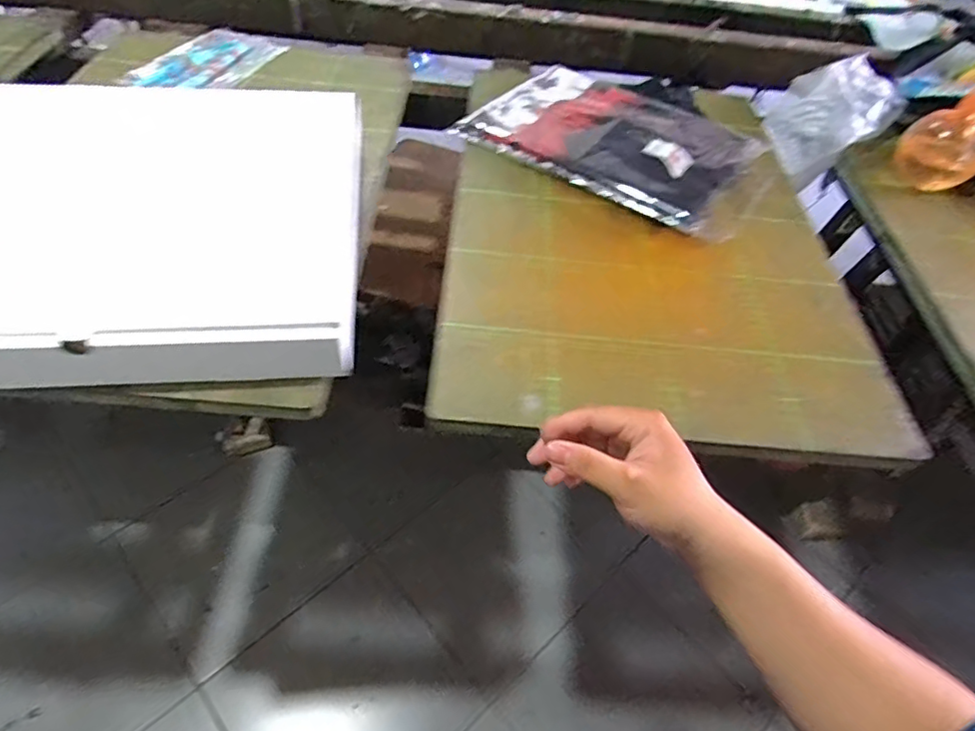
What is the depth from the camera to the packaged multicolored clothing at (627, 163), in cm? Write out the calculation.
Edge pixels: (504, 92), (757, 200)
Actual span across the line of sight ≈ 34.0 cm
Apparent span = √((757 - 504)² + (200 - 92)²) = 275 px
Focal length ≈ 570 px
Distance = focal length · actual span / apparent span = 570 · 34.0 / 275 = 70.5 cm
